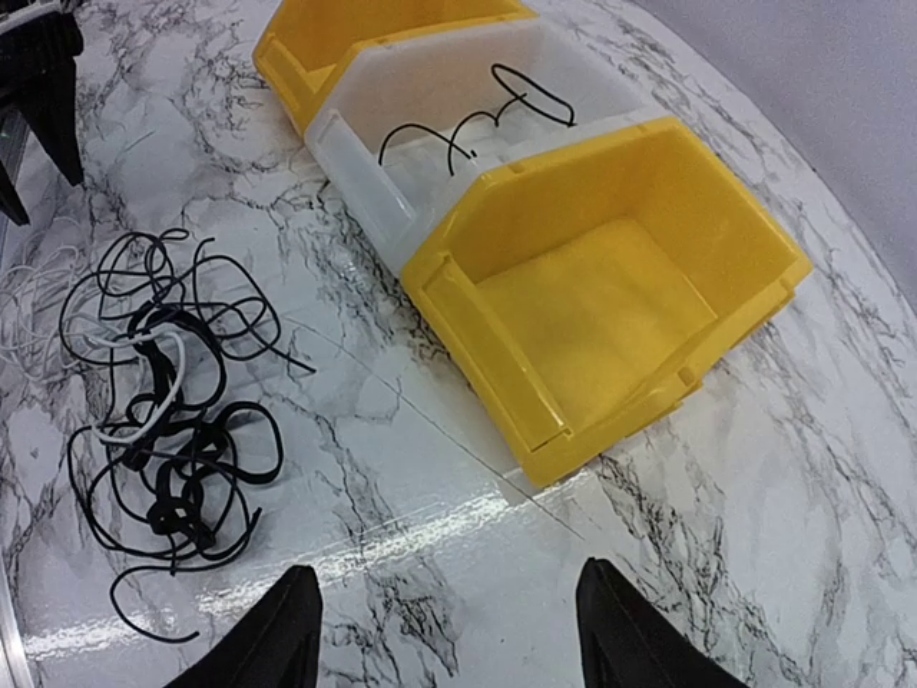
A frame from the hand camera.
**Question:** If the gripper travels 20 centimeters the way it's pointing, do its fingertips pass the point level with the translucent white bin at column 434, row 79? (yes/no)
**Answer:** no

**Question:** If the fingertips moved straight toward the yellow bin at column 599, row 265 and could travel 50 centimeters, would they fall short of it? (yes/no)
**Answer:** no

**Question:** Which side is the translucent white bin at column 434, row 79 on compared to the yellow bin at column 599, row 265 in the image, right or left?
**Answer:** left

